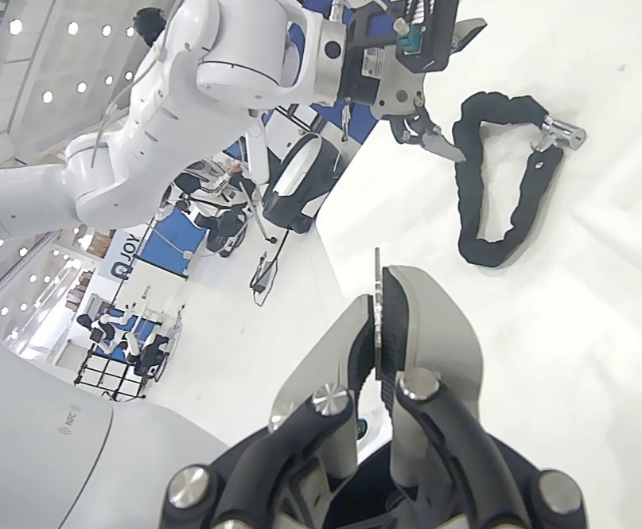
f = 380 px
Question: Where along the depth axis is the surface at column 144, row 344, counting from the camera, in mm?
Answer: From the viewpoint of this photo, the surface at column 144, row 344 is 4341 millimeters away.

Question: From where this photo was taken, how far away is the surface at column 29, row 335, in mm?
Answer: The surface at column 29, row 335 sits 5232 millimeters from the camera.

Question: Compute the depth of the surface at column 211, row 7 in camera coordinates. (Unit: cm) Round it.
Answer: The surface at column 211, row 7 is at a depth of 33 centimeters.

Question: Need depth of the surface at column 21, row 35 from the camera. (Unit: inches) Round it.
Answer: The surface at column 21, row 35 is at a depth of 178 inches.

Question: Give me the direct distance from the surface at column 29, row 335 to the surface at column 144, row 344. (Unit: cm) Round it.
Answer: The distance separating the surface at column 29, row 335 and the surface at column 144, row 344 is roughly 213 centimeters.

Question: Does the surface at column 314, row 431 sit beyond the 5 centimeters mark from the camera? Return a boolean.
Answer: true

